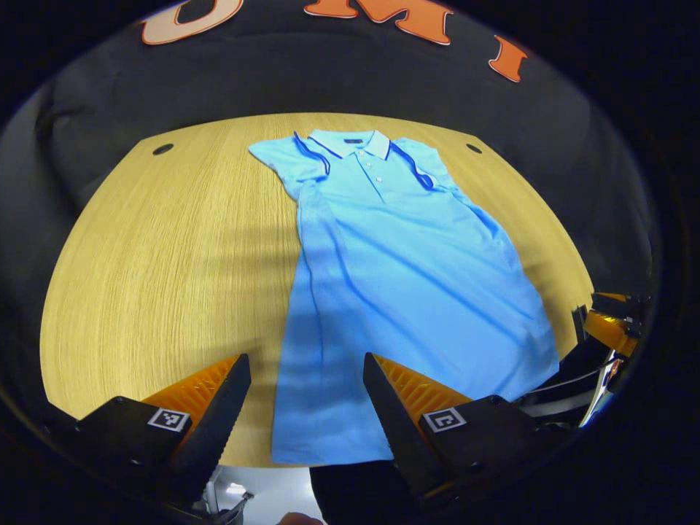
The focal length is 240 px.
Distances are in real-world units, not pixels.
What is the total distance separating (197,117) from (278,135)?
0.287m

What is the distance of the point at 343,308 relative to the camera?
0.721ft

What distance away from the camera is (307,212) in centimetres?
27.3

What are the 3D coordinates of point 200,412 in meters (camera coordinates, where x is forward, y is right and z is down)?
(0.064, -0.059, 0.074)

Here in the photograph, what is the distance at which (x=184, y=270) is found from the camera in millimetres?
211

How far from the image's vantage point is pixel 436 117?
57.5 cm

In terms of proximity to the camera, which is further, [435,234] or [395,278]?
[435,234]

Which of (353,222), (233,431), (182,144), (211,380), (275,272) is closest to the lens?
(211,380)

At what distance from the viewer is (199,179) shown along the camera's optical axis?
0.300m

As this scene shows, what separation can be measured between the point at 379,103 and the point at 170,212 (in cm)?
61.7

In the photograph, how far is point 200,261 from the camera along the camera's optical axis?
0.729 ft

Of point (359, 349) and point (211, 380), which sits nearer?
point (211, 380)

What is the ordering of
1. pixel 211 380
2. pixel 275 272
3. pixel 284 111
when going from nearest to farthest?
1. pixel 211 380
2. pixel 275 272
3. pixel 284 111

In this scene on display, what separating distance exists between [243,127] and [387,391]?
616 mm

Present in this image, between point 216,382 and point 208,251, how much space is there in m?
0.187

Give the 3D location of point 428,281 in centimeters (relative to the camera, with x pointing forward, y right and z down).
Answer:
(25.4, 9.0, 2.4)

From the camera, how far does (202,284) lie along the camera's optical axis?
20.8 cm

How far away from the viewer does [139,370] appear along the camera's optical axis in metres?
0.137

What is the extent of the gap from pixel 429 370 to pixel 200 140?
63.0cm

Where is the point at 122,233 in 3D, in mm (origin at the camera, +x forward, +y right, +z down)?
(216, -325, -53)

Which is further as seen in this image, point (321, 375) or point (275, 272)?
point (275, 272)

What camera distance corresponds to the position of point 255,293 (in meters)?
0.216

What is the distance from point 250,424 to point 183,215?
0.300 metres
